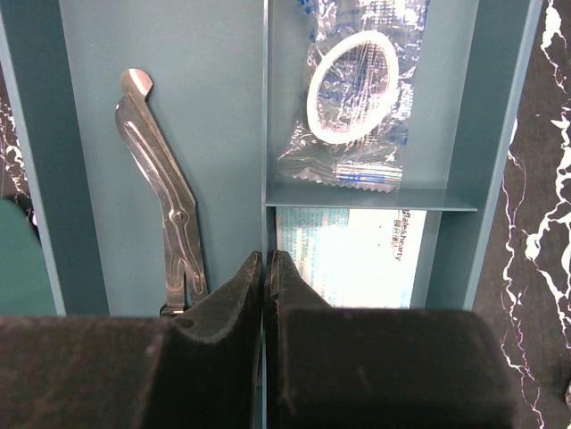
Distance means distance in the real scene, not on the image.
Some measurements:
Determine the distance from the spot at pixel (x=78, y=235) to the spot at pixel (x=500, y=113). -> 154 mm
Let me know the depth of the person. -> not found
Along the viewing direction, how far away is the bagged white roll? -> 110 mm
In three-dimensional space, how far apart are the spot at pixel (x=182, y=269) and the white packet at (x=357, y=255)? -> 73 mm
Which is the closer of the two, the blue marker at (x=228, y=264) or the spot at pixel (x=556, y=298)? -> blue marker not visible
